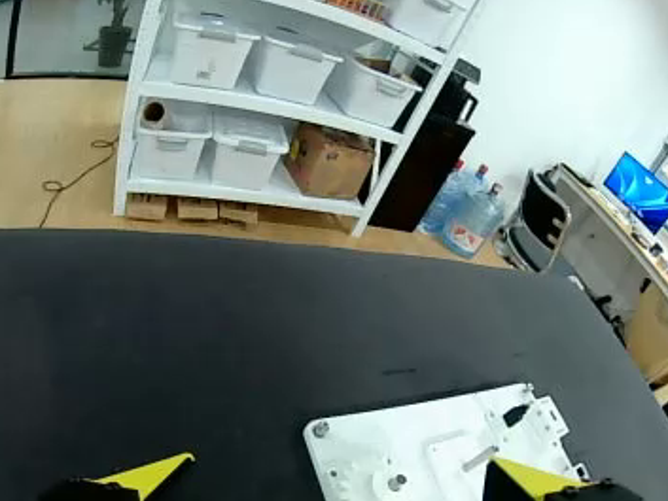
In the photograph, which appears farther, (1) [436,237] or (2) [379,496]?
(1) [436,237]

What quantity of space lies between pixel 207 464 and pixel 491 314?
0.440 m

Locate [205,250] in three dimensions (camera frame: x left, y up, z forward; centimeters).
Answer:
(13.2, 0.3, 39.6)

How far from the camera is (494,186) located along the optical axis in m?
2.203

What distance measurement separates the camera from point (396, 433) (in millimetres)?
307

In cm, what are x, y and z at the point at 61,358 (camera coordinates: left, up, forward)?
(20.4, -7.1, 23.9)

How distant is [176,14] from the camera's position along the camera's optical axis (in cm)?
129.3

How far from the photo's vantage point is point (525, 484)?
0.254 ft

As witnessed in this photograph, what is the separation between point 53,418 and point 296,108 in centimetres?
136.3

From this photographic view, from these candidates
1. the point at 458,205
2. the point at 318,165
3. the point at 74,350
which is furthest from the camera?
the point at 458,205

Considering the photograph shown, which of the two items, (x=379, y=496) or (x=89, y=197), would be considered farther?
(x=89, y=197)

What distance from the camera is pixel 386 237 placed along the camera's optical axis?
2.011m

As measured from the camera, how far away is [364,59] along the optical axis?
154.9cm

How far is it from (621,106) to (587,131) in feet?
1.438

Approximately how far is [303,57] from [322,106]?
229 millimetres

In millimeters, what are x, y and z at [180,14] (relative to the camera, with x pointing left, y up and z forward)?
(583, 946, 1274)

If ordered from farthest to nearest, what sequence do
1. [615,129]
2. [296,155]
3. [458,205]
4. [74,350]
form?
[615,129] > [458,205] > [296,155] > [74,350]

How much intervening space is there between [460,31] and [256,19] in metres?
0.844

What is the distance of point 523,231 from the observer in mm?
1373

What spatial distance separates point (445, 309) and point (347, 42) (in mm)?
1627

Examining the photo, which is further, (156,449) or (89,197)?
(89,197)

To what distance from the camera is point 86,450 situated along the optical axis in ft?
0.649

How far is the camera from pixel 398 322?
433 mm
